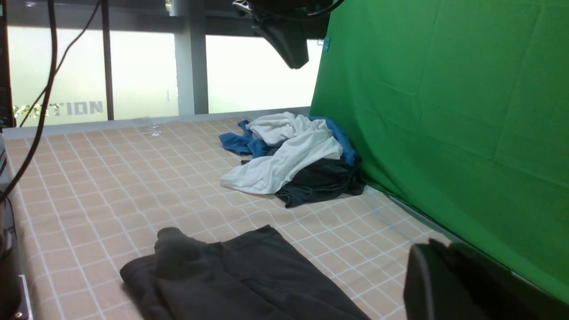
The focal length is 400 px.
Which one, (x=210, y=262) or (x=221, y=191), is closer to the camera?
(x=210, y=262)

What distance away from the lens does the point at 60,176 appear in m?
0.77

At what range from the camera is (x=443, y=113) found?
2.560 feet

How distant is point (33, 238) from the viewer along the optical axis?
0.60m

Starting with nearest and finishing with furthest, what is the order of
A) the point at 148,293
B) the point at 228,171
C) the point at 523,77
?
the point at 148,293 < the point at 523,77 < the point at 228,171

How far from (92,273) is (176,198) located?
0.23 metres

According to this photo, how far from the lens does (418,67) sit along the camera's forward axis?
0.81 metres

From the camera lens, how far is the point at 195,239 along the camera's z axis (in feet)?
2.00

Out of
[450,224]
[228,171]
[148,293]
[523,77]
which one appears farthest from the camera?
[228,171]

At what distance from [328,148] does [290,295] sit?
0.42 meters

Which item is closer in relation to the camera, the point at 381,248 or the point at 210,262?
the point at 210,262

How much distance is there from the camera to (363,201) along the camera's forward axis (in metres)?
0.83

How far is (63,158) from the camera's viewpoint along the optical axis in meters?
0.84

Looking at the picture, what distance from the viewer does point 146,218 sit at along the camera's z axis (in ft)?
2.26

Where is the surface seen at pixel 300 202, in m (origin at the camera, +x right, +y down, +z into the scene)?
(0.015, 0.068, 0.793)

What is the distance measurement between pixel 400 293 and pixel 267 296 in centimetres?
21.2

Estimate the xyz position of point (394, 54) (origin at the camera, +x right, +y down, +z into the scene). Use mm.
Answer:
(217, -241, 859)

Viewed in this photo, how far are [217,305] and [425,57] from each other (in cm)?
60.9

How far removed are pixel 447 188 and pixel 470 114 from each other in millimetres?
146

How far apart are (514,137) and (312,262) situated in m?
0.40

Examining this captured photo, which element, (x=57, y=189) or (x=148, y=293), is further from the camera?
(x=57, y=189)

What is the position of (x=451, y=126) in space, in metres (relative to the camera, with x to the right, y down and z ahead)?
(0.301, -0.077, 0.768)

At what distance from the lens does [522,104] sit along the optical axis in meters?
0.67
